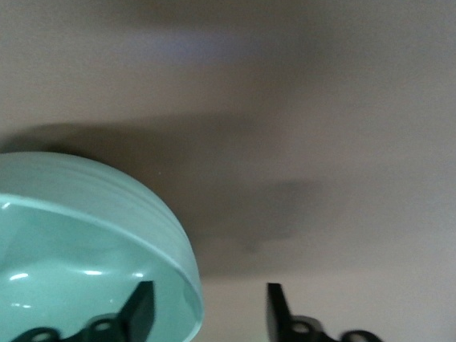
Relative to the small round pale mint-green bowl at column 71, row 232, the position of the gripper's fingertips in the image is lower.
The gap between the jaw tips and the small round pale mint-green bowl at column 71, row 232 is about 8.5 centimeters.
